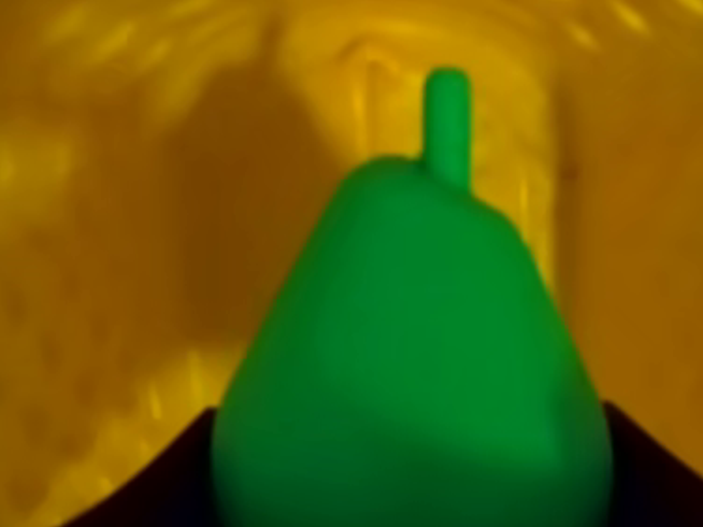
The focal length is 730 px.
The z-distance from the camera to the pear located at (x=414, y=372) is 10.2 cm.
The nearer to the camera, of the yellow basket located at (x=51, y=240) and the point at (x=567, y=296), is the yellow basket located at (x=51, y=240).
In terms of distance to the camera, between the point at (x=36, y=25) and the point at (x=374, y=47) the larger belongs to the point at (x=374, y=47).
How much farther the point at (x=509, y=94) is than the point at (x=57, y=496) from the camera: 5.8 cm.
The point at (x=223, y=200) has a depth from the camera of 21.2 cm.
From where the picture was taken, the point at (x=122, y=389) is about 18.9 cm away.
